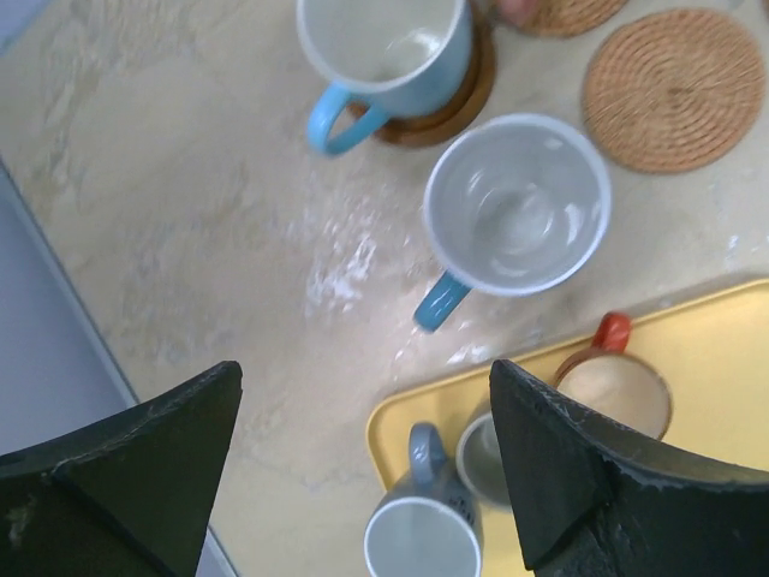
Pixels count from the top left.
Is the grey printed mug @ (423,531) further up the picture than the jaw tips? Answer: No.
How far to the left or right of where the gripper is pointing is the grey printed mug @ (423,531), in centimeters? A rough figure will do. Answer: Approximately 3 cm to the right.
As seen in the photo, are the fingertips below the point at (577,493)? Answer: No.
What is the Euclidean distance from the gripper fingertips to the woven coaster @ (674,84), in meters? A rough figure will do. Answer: That's about 0.27 m.
